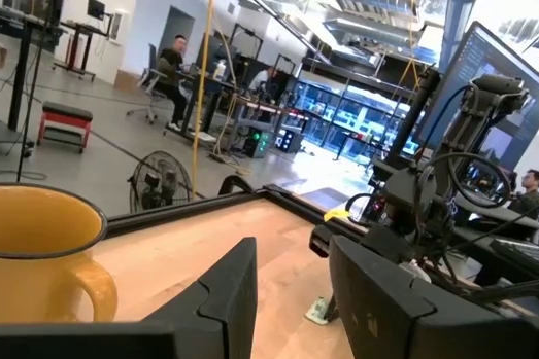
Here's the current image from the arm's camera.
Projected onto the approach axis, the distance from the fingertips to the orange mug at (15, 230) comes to 15 cm.
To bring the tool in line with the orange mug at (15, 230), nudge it left.
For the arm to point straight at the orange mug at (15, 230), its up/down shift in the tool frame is 7 cm down.
